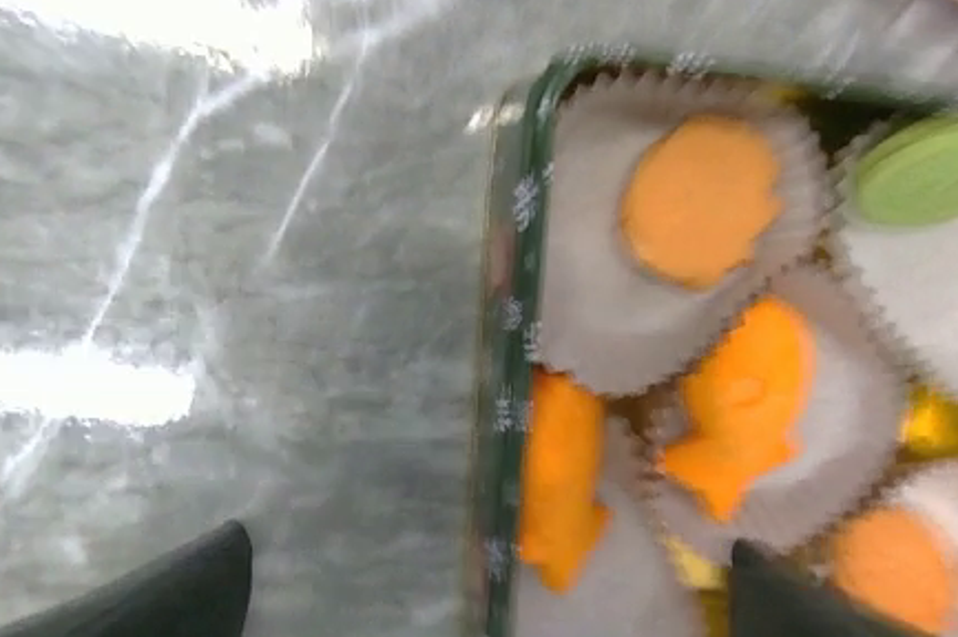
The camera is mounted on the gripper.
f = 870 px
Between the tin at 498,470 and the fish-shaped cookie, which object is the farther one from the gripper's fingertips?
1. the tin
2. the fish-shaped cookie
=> 2
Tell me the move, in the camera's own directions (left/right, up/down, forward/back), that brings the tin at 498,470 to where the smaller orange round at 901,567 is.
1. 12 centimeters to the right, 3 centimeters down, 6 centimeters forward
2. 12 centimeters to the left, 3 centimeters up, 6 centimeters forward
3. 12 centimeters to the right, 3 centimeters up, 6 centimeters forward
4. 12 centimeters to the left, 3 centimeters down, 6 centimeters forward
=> 1
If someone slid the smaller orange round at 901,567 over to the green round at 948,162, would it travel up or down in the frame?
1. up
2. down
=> 1
